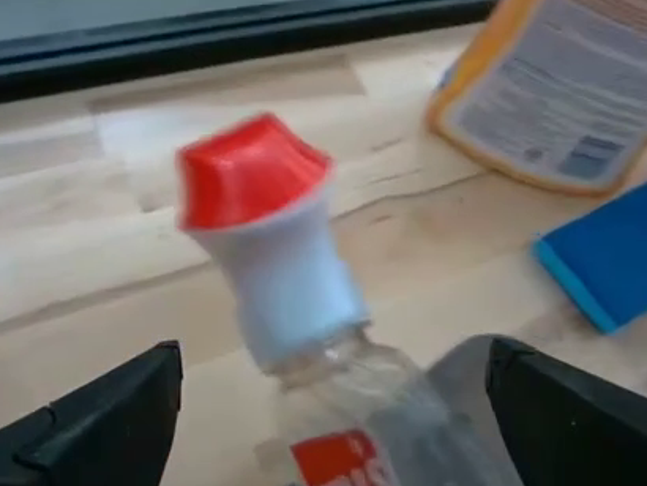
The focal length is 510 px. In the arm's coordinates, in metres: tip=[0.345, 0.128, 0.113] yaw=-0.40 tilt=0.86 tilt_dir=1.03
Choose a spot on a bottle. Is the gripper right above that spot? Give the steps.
Bottle: at (594, 59)
Spot straight below the gripper: (270, 456)
Gap right in the image ≈ 0.144 m
Gap up in the image ≈ 0.172 m
Image right, in the arm's axes = (cos(yaw), sin(yaw)) = (cos(-0.40), sin(-0.40)) = (0.921, -0.389)
Image up, in the arm's axes = (-sin(yaw), cos(yaw)) = (0.389, 0.921)
Move = gap right × image right + gap up × image up = 0.144 × (0.921, -0.389) + 0.172 × (0.389, 0.921) = (0.200, 0.102) m
Goal = tip + move = (0.345, 0.128) + (0.200, 0.102) = (0.545, 0.230) m
Distance to move = √(0.200² + 0.102²) = 0.225 m
Lined up (within 0.02 m)? 0.225 ≥ 0.02, so no
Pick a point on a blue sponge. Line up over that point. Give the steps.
Blue sponge: at (622, 257)
Spot straight below the gripper: (270, 456)
Gap right in the image ≈ 0.197 m
Gap up in the image ≈ 0.108 m
Image right, in the arm's axes = (cos(yaw), sin(yaw)) = (cos(-0.40), sin(-0.40)) = (0.921, -0.389)
Image up, in the arm's axes = (-sin(yaw), cos(yaw)) = (0.389, 0.921)
Move = gap right × image right + gap up × image up = 0.197 × (0.921, -0.389) + 0.108 × (0.389, 0.921) = (0.223, 0.023) m
Goal = tip + move = (0.345, 0.128) + (0.223, 0.023) = (0.568, 0.151) m
Distance to move = √(0.223² + 0.023²) = 0.224 m
Already lined up (within 0.02 m)? 0.224 ≥ 0.02, so no
